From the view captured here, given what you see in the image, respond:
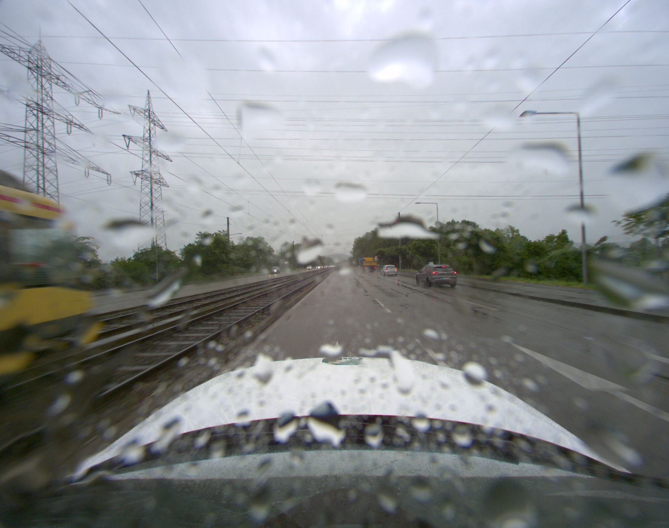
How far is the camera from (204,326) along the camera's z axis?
7.26 meters

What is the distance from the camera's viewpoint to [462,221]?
68.5 metres

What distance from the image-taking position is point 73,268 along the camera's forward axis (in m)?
5.11

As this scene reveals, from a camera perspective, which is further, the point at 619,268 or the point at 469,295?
the point at 619,268

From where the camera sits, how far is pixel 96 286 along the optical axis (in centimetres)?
560

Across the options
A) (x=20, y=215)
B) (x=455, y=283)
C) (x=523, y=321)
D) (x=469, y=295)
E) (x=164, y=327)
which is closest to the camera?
(x=20, y=215)

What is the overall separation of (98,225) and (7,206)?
1.67 meters

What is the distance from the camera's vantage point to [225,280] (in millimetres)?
39064

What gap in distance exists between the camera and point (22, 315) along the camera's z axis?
421cm

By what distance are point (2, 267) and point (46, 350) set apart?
8.84 feet

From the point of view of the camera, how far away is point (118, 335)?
21.3 ft

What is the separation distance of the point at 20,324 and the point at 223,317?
4.67 meters

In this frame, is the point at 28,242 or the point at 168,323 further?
the point at 168,323

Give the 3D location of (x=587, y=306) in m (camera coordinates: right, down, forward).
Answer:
(8.18, 1.41, 8.24)

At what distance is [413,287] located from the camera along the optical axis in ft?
53.6

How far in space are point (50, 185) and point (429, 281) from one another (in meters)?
16.0

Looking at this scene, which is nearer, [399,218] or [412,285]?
[412,285]

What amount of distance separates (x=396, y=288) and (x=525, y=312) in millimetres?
8034

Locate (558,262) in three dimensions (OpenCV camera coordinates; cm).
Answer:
(1468, -3, 1674)

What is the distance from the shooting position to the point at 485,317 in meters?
6.86

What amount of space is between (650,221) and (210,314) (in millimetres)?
17031

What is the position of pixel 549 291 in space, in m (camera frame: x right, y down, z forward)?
(9.57, 1.29, 11.39)

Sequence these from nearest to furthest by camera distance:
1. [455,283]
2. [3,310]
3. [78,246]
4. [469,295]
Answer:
[3,310]
[78,246]
[469,295]
[455,283]
